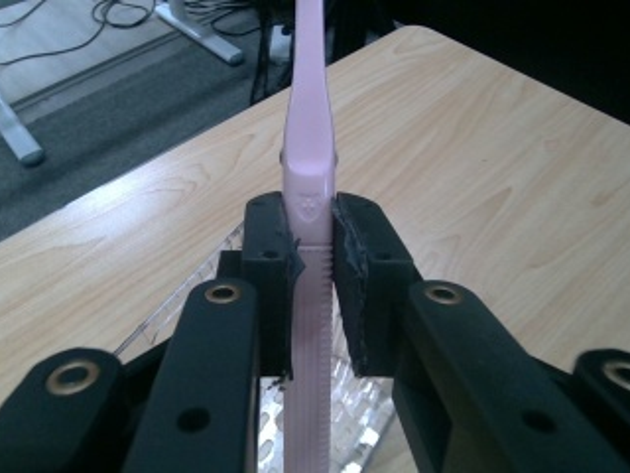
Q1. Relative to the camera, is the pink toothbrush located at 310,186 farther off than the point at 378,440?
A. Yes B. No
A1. B

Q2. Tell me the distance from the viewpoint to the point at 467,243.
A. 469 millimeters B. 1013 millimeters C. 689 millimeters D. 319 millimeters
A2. D

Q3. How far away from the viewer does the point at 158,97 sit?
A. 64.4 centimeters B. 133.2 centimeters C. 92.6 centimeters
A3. B

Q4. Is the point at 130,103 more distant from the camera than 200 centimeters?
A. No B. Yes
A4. A

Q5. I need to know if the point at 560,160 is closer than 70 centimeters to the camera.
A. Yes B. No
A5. A

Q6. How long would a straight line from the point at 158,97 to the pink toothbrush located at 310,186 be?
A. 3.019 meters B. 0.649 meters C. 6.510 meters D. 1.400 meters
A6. D

